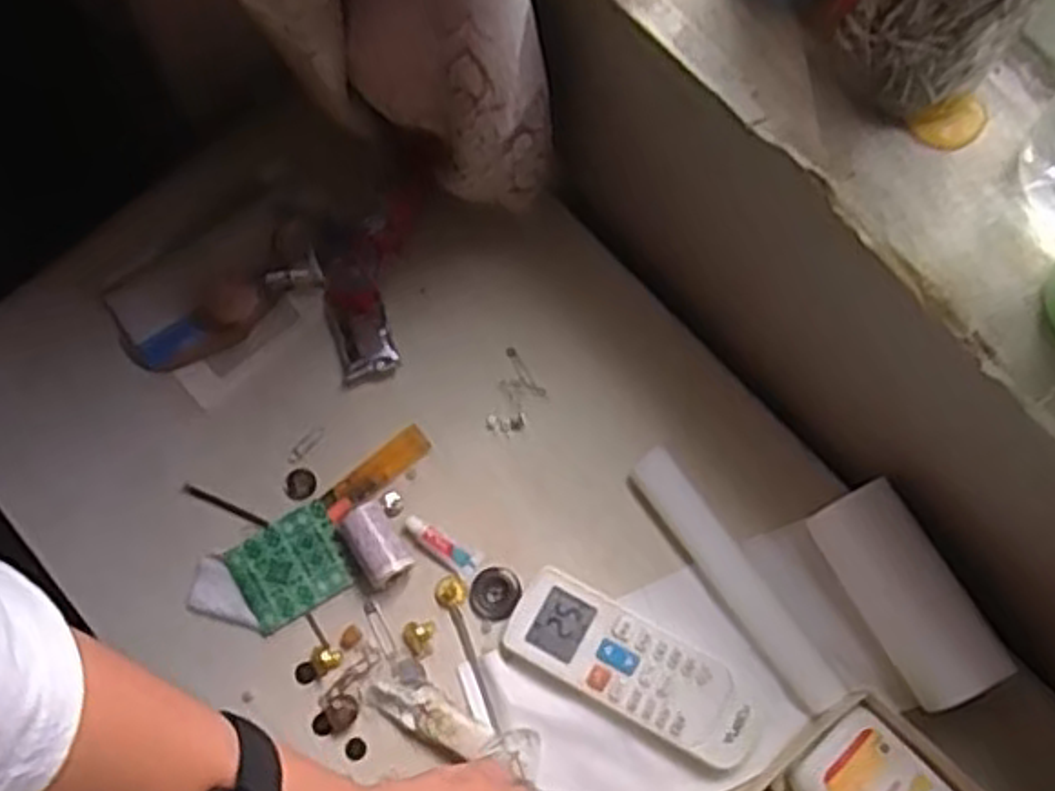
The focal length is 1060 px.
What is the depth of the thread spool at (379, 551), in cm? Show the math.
Edges: (348, 508), (393, 586)
Physical size across the view: about 5.3 cm
Size in pixels = sqrt((393 - 348)^2 + (586 - 508)^2) = 90 px
Distance from the camera = focal length * physical size / size in pixels = 1060 * 5.3 / 90 = 62.4 cm
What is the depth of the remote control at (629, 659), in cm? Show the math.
Edges: (518, 602), (755, 740)
Physical size across the view: about 15.7 cm
Size in pixels = sqrt((755 - 518)^2 + (740 - 602)^2) = 274 px
Distance from the camera = focal length * physical size / size in pixels = 1060 * 15.7 / 274 = 60.7 cm
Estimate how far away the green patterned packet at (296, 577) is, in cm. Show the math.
Edges: (240, 595), (340, 540)
Physical size across the view: about 6.8 cm
Size in pixels = sqrt((340 - 240)^2 + (595 - 540)^2) = 114 px
Distance from the camera = focal length * physical size / size in pixels = 1060 * 6.8 / 114 = 63.2 cm
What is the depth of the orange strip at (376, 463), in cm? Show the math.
Edges: (330, 509), (425, 435)
Physical size across the view: about 7.4 cm
Size in pixels = sqrt((425 - 330)^2 + (509 - 435)^2) = 120 px
Distance from the camera = focal length * physical size / size in pixels = 1060 * 7.4 / 120 = 65.4 cm
